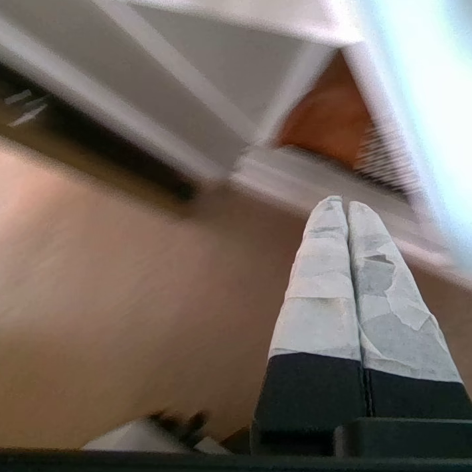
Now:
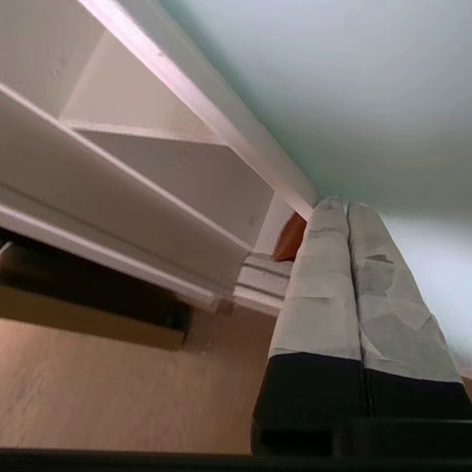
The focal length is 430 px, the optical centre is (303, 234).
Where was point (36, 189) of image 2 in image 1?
[80, 38]
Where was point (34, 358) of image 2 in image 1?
[60, 209]
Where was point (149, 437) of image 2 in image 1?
[156, 283]
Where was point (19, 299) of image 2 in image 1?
[58, 139]
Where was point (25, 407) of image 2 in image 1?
[51, 249]
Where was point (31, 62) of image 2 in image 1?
out of view
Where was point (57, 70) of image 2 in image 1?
out of view
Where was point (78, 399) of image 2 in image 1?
[97, 247]
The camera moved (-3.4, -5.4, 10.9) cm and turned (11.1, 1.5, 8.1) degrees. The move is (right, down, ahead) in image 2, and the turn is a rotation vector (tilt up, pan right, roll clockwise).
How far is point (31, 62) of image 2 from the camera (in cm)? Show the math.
In image 1: out of view, so can't triangulate
Estimated depth ≈ 45.1 cm
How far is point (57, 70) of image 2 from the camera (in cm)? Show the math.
In image 1: out of view, so can't triangulate
Estimated depth ≈ 47.1 cm
